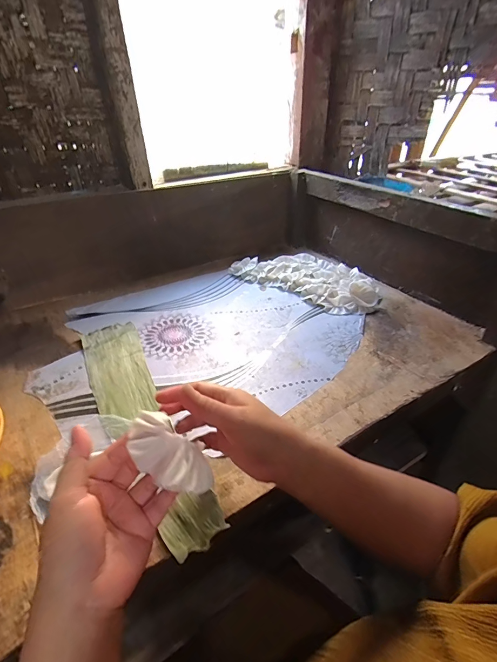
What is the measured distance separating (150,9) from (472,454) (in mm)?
1438

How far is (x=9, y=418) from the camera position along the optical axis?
1.458 ft

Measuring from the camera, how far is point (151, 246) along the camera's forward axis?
0.745 meters

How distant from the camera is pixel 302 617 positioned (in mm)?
526

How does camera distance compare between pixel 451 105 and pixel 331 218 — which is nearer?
pixel 331 218

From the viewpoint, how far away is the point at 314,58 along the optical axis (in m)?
0.883

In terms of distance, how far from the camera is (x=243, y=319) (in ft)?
2.070

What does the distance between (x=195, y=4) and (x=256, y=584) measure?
54.35 inches

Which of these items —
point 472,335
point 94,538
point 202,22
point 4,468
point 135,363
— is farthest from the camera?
point 202,22

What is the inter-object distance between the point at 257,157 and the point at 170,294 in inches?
26.93

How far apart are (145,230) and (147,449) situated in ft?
1.864

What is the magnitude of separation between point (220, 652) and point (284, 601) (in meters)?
0.111

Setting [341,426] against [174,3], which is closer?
[341,426]

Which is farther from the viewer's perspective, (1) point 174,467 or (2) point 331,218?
(2) point 331,218

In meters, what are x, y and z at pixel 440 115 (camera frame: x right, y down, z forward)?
(0.624, -0.702, 1.146)

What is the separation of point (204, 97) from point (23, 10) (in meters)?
0.613

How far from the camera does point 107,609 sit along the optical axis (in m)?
0.216

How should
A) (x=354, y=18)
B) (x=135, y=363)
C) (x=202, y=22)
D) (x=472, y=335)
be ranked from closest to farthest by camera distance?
(x=135, y=363)
(x=472, y=335)
(x=354, y=18)
(x=202, y=22)

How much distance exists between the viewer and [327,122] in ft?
3.095

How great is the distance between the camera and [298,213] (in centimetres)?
87.2

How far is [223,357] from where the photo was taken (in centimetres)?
54.2

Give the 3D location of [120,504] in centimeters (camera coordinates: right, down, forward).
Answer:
(-9.7, 13.1, 26.5)

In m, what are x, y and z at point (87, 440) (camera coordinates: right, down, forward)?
(-0.120, 0.082, 0.261)
